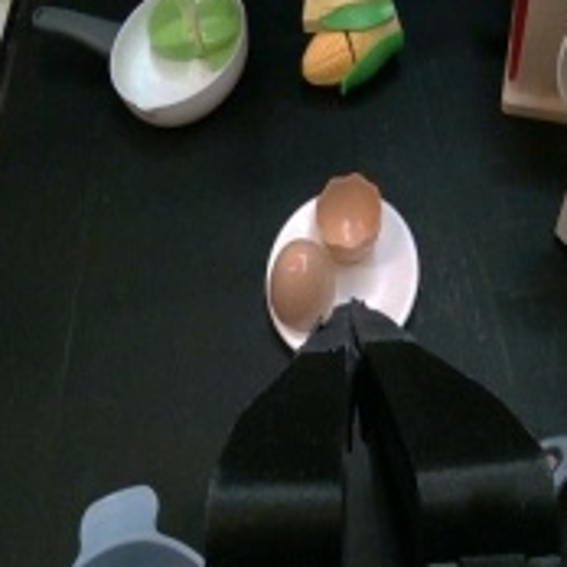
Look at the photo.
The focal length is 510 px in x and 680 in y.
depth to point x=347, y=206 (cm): 33
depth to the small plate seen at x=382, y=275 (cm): 34
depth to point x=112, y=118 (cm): 46
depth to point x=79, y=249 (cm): 40
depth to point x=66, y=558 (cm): 31
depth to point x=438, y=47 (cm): 42
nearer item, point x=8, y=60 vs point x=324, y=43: point x=324, y=43
